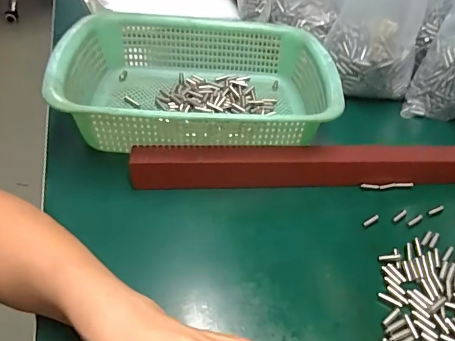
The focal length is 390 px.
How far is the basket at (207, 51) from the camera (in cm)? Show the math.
Endpoints: (43, 81), (342, 83)
True size ~ 35.9 cm
Size in pixels = sqrt((342 - 43)**2 + (83 - 81)**2) = 299 px
Depth = focal length * true size / size in pixels = 390 * 35.9 / 299 = 46.8 cm
